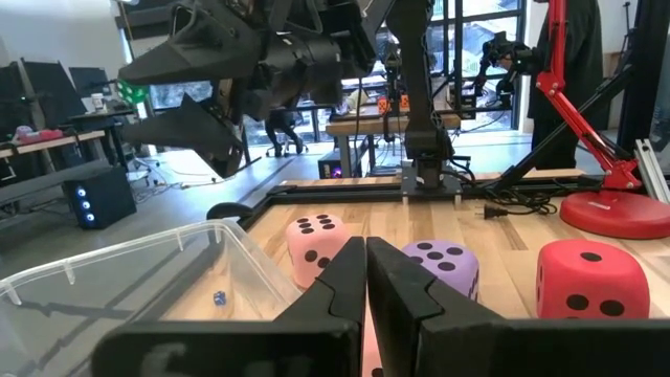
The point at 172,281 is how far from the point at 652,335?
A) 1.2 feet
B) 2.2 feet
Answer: A) 1.2 feet
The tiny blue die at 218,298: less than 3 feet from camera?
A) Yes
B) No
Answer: A) Yes
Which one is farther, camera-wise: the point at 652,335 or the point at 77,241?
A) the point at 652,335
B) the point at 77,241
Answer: B) the point at 77,241
